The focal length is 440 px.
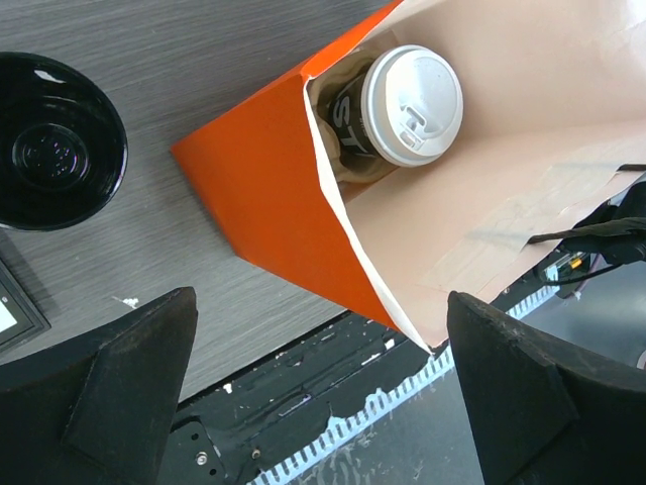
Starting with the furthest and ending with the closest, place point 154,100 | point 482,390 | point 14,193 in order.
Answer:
point 154,100
point 14,193
point 482,390

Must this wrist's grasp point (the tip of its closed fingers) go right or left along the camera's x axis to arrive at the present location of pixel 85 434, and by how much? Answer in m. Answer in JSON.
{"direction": "left", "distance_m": 0.044}

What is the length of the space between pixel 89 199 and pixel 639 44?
1.127 feet

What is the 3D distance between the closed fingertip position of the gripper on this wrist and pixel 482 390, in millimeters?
59

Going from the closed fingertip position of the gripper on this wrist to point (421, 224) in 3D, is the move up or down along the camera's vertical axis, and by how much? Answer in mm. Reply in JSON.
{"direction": "up", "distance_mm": 31}

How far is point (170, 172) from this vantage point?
0.36 meters

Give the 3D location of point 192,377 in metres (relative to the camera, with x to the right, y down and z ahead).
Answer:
(-0.116, 0.119, 0.385)

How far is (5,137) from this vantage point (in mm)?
278

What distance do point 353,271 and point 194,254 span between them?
231mm

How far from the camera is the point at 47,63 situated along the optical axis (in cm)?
21.8

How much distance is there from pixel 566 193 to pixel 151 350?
0.23m

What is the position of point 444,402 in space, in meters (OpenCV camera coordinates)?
(0.146, 0.191, 0.517)

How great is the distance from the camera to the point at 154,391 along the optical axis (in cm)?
11.3

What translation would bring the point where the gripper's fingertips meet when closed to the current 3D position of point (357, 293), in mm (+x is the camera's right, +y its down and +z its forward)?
(16, 4, 43)

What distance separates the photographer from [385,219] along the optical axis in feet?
1.05

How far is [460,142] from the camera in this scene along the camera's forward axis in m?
0.38

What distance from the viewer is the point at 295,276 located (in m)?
0.26

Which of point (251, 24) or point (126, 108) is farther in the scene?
point (251, 24)

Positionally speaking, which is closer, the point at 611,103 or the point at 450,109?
the point at 611,103

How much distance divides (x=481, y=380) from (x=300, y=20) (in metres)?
0.38

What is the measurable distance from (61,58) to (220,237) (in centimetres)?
18.0

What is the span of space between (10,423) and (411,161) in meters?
0.31

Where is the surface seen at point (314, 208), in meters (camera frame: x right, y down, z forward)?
(-0.003, -0.014, 0.179)

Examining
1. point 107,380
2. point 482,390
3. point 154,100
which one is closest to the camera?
point 107,380

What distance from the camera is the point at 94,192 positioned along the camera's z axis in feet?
0.90

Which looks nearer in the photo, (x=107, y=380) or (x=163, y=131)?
(x=107, y=380)

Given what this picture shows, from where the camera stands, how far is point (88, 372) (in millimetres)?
82
